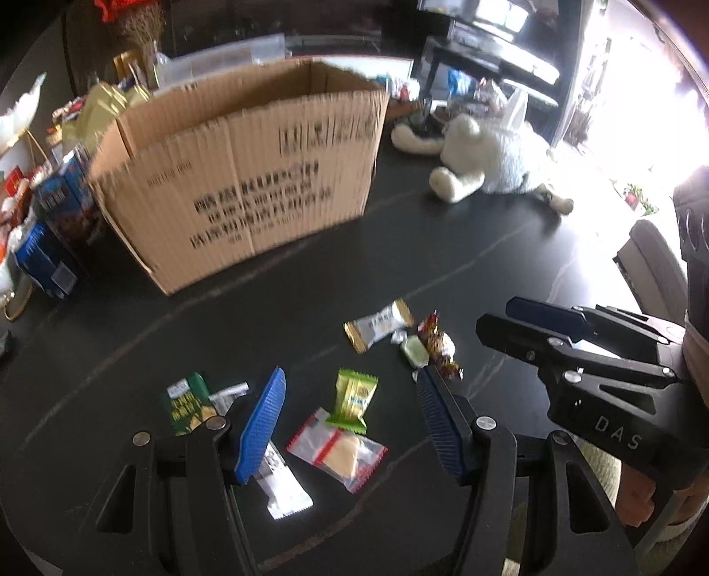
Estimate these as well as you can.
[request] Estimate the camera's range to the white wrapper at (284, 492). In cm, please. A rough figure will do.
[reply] 15cm.
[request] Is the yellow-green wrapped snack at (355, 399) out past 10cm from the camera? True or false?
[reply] True.
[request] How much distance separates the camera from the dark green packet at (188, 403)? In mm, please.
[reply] 176mm.
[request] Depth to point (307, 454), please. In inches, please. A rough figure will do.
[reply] 7in.
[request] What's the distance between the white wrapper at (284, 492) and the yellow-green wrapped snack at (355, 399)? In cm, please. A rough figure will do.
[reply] 9cm.
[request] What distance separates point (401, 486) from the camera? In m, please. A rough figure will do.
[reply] 0.18m.
